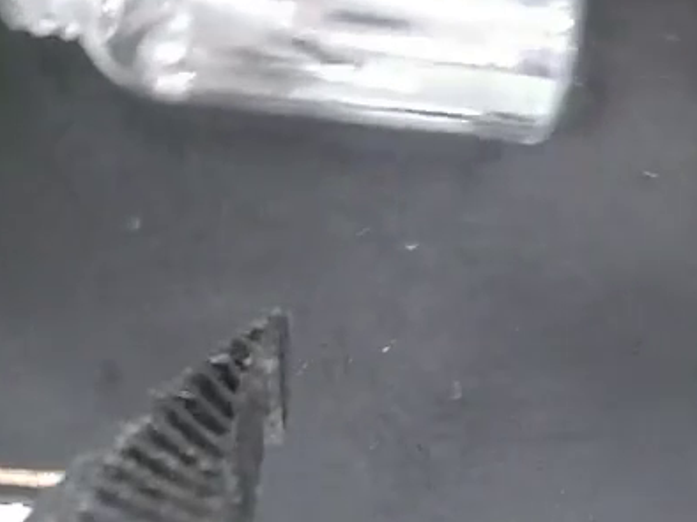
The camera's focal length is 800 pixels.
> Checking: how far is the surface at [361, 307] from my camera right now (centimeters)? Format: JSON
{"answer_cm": 21.5}
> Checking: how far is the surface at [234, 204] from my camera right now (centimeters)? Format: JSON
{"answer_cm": 20.4}
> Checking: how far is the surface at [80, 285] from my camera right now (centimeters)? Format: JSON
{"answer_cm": 21.4}
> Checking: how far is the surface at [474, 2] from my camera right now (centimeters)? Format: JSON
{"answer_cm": 18.1}
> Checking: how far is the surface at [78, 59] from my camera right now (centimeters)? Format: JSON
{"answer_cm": 18.9}
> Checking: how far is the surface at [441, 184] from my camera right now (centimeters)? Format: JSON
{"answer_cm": 20.0}
